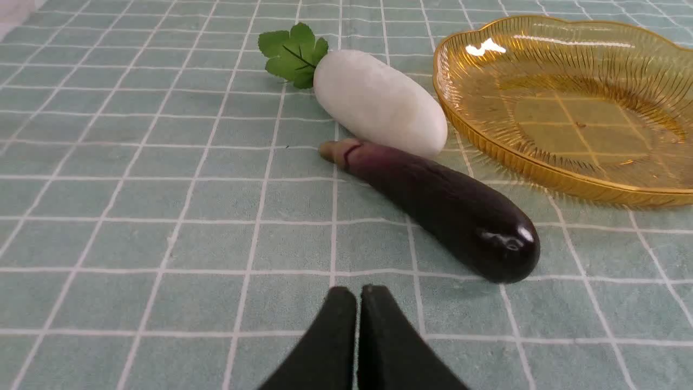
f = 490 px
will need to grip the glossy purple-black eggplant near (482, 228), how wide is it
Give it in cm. around 4 centimeters
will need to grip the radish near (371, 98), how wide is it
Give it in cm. around 5 centimeters
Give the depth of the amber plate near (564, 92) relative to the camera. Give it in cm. around 42 centimeters
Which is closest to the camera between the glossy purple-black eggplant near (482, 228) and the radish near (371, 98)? the glossy purple-black eggplant
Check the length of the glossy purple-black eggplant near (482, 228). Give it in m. around 0.13 meters
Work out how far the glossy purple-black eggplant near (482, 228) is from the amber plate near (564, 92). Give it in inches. around 9 inches
